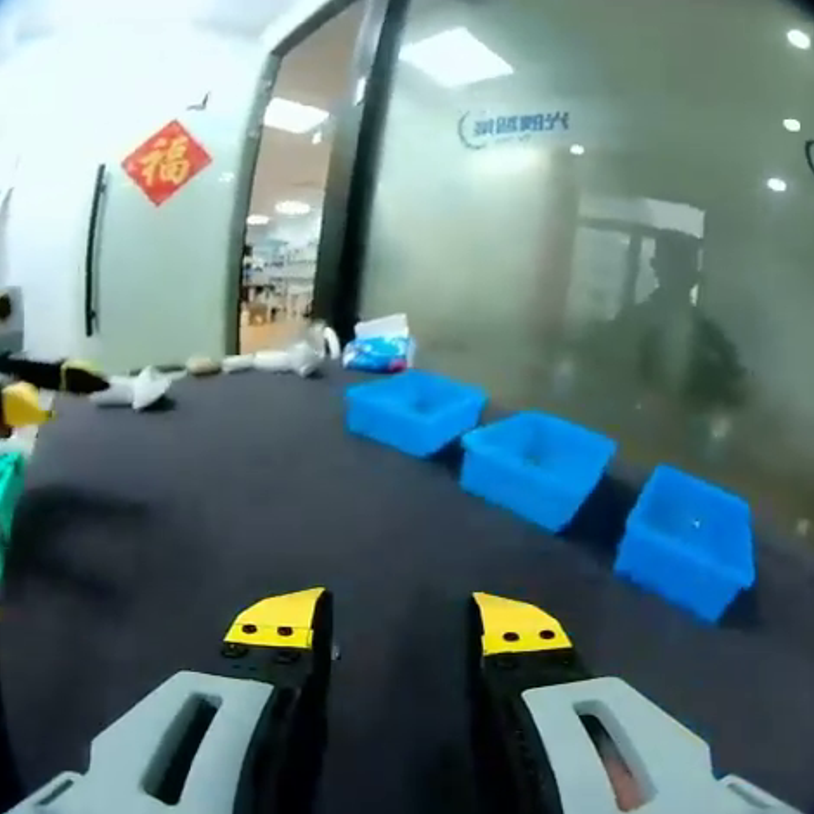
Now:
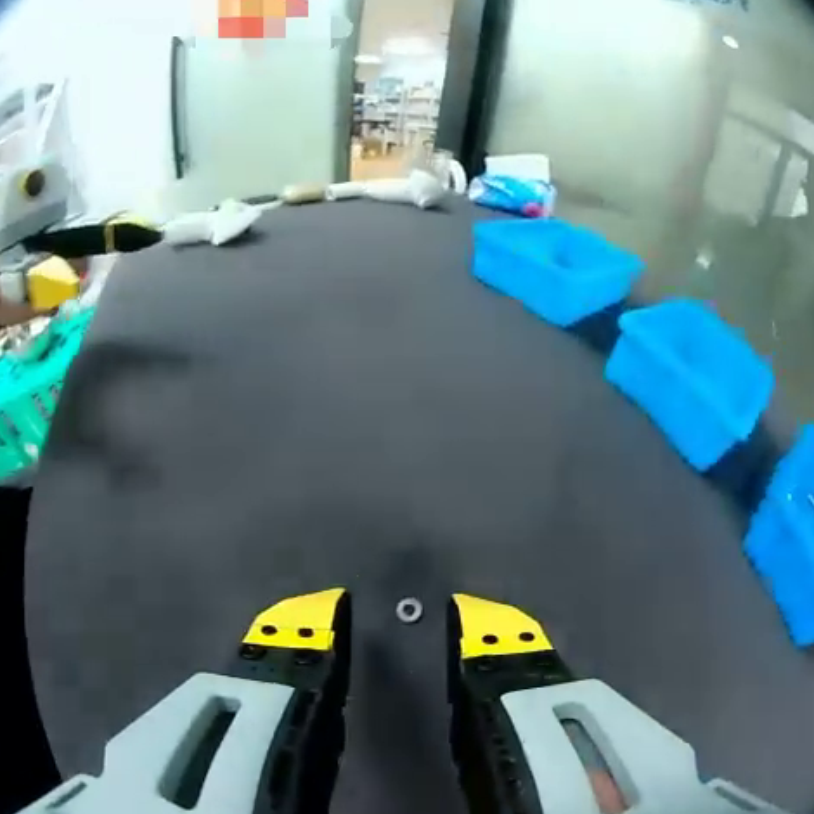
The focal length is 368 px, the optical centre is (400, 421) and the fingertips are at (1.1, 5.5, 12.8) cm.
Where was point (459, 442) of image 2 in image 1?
[350, 549]
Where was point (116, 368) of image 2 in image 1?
[67, 510]
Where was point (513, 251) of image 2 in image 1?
[379, 406]
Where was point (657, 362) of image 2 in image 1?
[496, 464]
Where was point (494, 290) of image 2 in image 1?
[366, 439]
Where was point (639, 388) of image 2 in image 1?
[488, 488]
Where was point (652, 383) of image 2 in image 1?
[497, 481]
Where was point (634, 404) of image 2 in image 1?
[487, 501]
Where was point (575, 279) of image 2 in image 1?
[430, 419]
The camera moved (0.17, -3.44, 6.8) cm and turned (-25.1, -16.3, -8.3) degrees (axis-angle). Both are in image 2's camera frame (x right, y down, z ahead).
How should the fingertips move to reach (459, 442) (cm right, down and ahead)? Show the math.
Match in image 1: (350, 549)
Lens distortion: too large to triangulate
Estimated depth ≈ 19.6 cm
Right of the camera = (x − centre x) × depth ÷ focal length = (459 − 400) × 19.6 ÷ 368 = 3.1 cm
Down from the camera = (y − centre y) × depth ÷ focal length = (442 − 421) × 19.6 ÷ 368 = 1.1 cm
Offset = (right, down, depth) − fingertips = (3.1, 1.1, 19.6) − (1.1, 5.5, 12.8) = (2.0, -4.4, 6.8) cm
Between the fingers? no
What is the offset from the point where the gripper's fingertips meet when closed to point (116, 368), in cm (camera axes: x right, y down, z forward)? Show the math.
Match in image 1: (67, 510)
Lens distortion: too large to triangulate
Estimated depth ≈ 22.0 cm
Right of the camera ≈ -22.1 cm
Down from the camera ≈ -4.1 cm
Offset = (right, down, depth) − fingertips = (-22.1, -4.1, 22.0) − (1.1, 5.5, 12.8) = (-23.2, -9.6, 9.2) cm
Between the fingers? no
